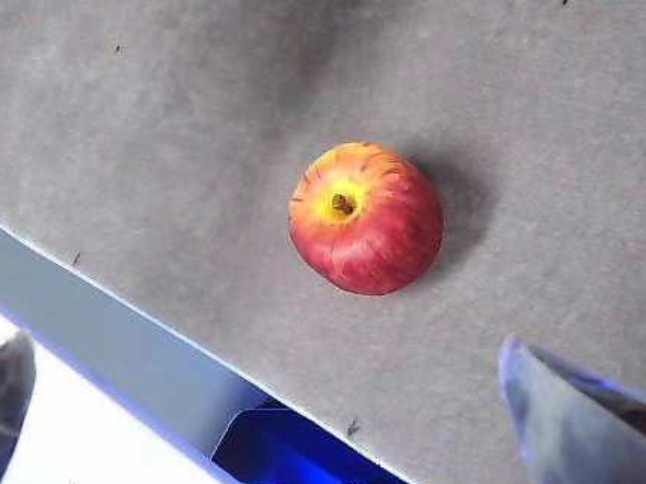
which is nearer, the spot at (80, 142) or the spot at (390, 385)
the spot at (390, 385)

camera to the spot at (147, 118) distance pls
0.453 m

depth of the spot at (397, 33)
0.398 m

